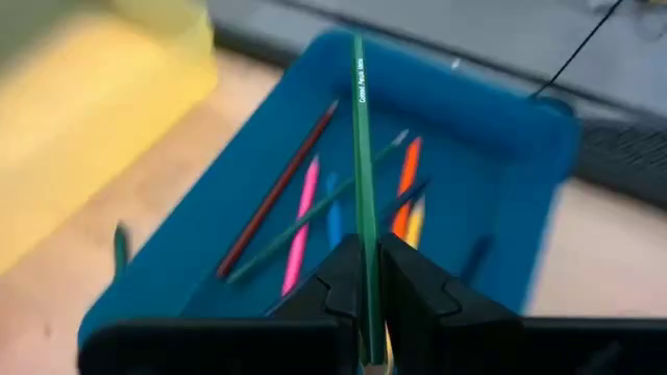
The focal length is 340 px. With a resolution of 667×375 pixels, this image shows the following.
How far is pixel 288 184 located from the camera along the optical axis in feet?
0.86

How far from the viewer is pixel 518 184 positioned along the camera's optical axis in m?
0.25

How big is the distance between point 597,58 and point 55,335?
2095 mm

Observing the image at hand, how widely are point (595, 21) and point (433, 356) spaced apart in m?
2.23

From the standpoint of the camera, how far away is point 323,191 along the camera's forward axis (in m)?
0.26

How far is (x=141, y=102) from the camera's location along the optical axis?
25.3cm

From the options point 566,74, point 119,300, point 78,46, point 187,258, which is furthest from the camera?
point 566,74

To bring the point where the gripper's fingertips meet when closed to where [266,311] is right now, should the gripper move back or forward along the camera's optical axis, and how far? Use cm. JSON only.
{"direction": "forward", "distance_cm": 10.9}

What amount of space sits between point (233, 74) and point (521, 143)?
256mm

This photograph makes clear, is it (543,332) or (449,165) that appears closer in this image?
(543,332)

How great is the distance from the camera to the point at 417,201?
25.3 cm

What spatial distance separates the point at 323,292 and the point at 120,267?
8.87 inches

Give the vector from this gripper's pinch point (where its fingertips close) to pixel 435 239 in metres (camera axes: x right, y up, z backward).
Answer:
(0.062, -0.018, -0.135)

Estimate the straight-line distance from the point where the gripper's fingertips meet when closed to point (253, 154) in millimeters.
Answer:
148

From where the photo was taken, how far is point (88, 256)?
239 mm

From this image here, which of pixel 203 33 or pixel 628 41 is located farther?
pixel 628 41

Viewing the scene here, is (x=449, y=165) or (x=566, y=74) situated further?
(x=566, y=74)

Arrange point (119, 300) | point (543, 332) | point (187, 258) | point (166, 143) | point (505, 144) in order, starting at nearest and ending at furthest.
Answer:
point (543, 332), point (119, 300), point (187, 258), point (505, 144), point (166, 143)

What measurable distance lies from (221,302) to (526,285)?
18.3 centimetres

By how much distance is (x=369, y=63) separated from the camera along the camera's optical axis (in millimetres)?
261

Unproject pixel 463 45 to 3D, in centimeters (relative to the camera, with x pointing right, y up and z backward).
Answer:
(60.1, 67.4, -156.5)

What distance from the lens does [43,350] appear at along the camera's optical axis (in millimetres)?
212

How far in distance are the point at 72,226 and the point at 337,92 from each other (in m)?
0.23

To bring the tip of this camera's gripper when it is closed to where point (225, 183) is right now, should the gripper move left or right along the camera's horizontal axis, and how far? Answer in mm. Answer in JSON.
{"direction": "left", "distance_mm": 82}

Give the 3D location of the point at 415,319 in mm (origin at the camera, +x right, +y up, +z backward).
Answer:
(16, -26, -68)

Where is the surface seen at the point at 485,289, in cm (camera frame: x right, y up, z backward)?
(9.7, -6.4, -21.5)

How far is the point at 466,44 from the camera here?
1565 millimetres
